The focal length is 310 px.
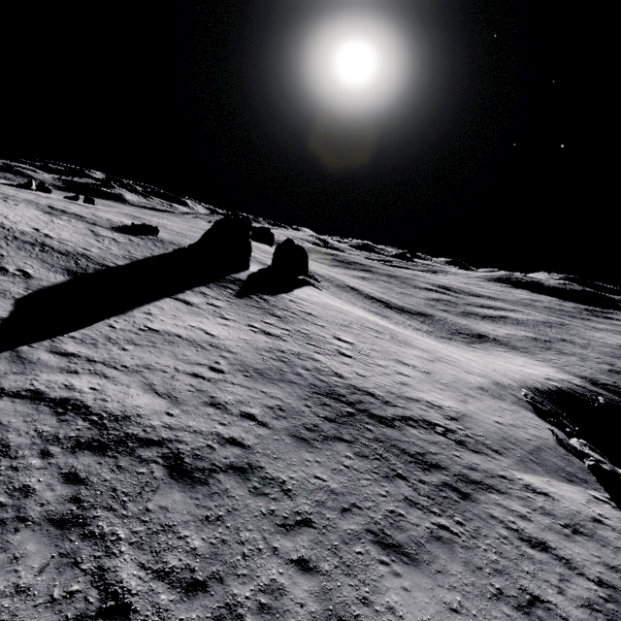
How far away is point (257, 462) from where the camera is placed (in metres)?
9.43

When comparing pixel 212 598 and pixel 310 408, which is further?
pixel 310 408

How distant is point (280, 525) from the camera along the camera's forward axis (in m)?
7.71

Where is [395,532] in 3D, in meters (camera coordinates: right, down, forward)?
(2.30, 6.00, 8.41)

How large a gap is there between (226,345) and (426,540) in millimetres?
11891

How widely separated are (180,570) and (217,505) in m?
1.61

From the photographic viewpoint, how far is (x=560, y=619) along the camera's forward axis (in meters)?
7.24

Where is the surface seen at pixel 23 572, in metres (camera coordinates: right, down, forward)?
(-5.09, 4.66, 5.52)

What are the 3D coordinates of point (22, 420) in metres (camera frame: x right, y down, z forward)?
(-7.96, 3.05, 8.59)

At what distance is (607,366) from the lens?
64.6m

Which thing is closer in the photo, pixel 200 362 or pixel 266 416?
pixel 266 416

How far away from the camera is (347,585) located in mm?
6805

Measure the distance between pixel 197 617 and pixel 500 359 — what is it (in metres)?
60.4

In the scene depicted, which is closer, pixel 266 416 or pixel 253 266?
pixel 266 416

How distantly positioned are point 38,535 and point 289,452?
620 centimetres

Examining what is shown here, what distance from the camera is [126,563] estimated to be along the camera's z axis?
19.9 ft

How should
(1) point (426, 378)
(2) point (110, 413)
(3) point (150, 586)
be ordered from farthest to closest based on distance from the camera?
(1) point (426, 378)
(2) point (110, 413)
(3) point (150, 586)

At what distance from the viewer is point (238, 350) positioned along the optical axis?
53.3 ft

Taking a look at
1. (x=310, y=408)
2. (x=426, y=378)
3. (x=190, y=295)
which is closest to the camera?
(x=310, y=408)

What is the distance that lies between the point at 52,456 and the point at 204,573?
4858 mm

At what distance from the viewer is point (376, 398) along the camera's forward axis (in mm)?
15383

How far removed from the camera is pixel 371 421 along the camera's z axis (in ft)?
43.5

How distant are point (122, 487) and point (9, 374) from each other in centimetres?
653
